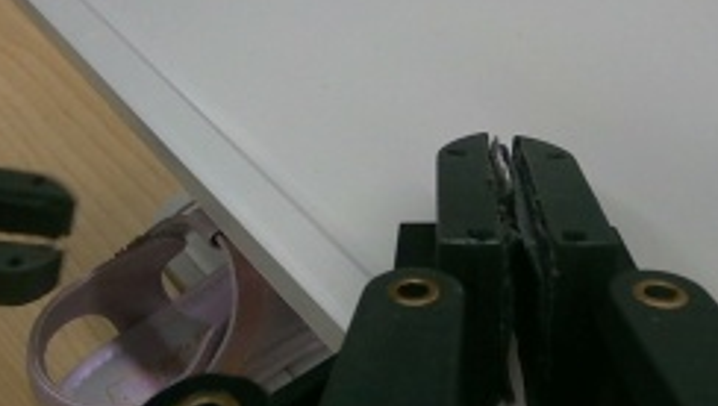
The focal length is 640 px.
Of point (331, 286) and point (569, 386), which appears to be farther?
point (331, 286)

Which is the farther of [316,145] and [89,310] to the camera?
[89,310]

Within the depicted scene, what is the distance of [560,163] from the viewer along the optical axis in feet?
0.287

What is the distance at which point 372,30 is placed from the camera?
0.488 feet

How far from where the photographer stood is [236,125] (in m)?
0.134

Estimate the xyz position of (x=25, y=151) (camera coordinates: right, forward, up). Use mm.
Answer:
(-179, 372, 29)

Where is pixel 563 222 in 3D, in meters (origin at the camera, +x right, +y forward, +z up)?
(0.024, 0.074, -0.002)

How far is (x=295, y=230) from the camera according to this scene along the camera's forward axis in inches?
4.51

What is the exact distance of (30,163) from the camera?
36.5 cm

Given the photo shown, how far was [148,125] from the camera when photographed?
133mm

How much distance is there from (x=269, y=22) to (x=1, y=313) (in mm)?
228

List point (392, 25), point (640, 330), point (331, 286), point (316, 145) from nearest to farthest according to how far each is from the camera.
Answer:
point (640, 330) → point (331, 286) → point (316, 145) → point (392, 25)

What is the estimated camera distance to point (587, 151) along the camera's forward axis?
0.397 feet

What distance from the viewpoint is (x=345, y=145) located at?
0.128 meters

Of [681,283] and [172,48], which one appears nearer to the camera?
[681,283]

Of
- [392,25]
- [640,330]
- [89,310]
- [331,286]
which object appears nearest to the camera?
[640,330]

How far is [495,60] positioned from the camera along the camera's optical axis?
13.9 cm

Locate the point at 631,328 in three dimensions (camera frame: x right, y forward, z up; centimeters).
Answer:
(2.6, 6.0, -1.2)

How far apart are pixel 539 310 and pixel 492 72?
7.6 centimetres

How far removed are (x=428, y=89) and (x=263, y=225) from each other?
46mm

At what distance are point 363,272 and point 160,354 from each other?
184mm

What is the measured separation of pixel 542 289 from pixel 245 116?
8.1cm

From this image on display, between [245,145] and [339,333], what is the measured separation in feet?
0.154
